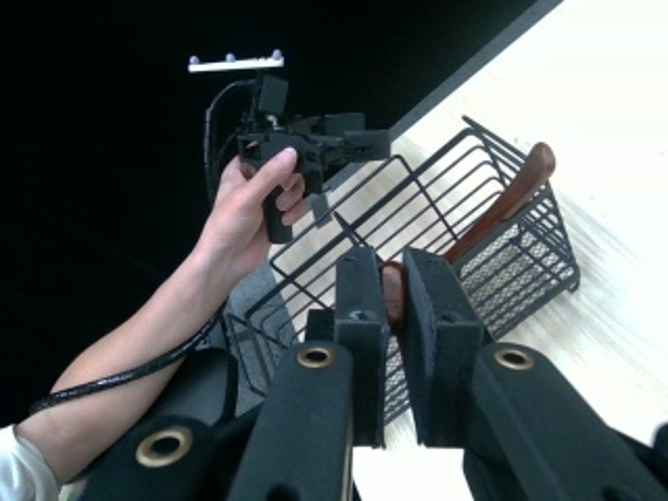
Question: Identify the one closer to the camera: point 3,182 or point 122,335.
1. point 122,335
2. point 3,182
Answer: 1.

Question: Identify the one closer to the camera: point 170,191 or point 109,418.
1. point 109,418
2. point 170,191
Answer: 1.

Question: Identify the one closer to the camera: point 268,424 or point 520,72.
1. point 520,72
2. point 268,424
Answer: 2.

